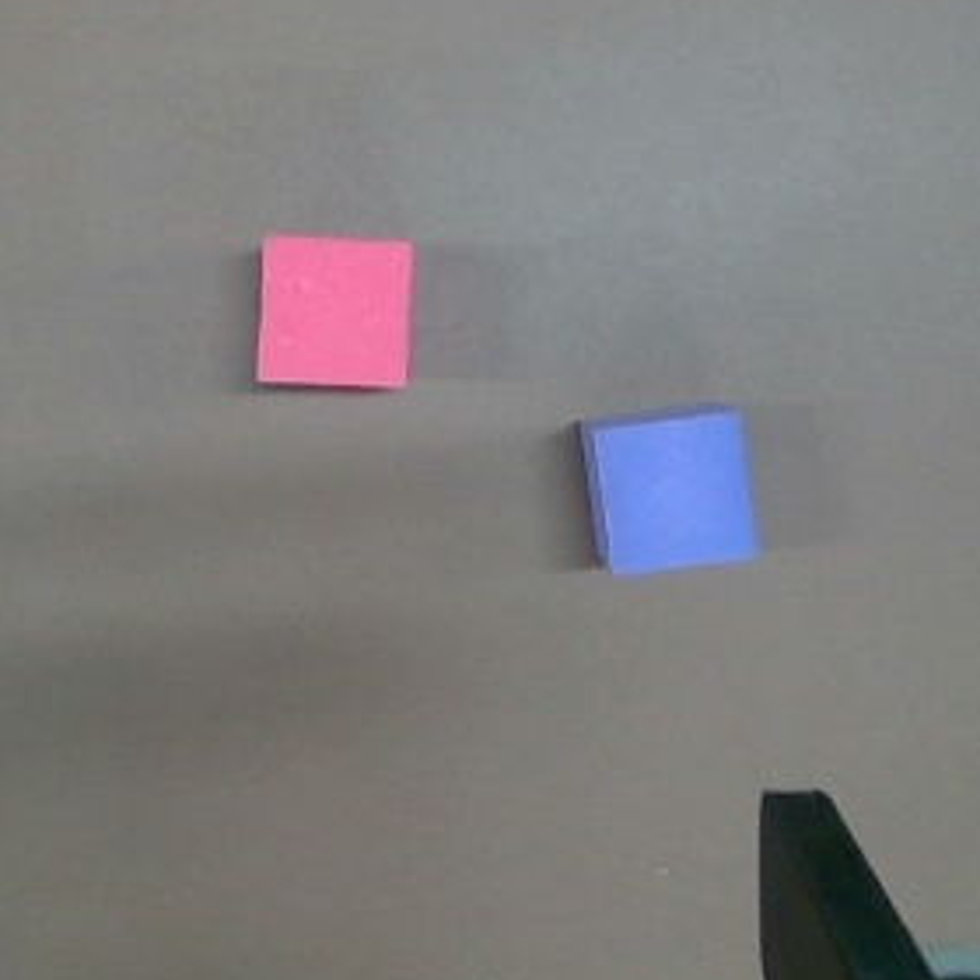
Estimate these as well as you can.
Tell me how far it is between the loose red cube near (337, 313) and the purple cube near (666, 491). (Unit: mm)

about 150 mm

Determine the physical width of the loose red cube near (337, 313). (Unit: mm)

about 60 mm

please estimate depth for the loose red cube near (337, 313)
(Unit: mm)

about 543 mm

